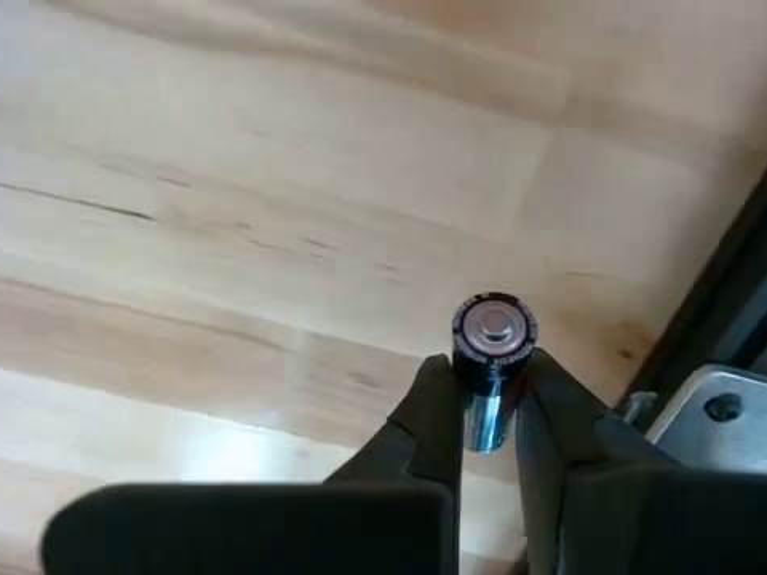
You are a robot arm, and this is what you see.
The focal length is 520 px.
**Would you mind estimating how wide the battery located at <496, 325> is? Tell me briefly.**
Just about 0.5 inches.

**Depth of the battery located at <496, 325> from the viewer? Tell me briefly.**
I'd say 3.6 inches.

